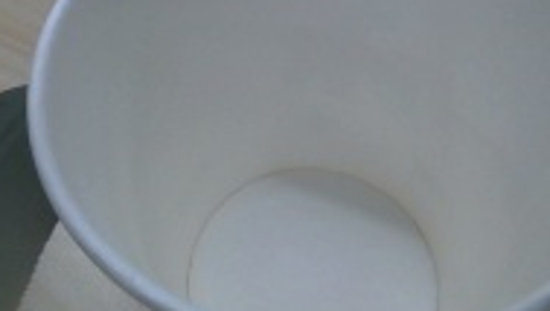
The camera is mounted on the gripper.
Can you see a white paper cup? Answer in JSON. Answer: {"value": true}
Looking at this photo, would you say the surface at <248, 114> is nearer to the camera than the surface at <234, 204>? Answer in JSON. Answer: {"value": true}
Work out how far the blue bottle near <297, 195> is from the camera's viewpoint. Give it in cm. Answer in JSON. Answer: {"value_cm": null}
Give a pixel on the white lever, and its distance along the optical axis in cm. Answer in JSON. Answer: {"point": null, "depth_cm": null}
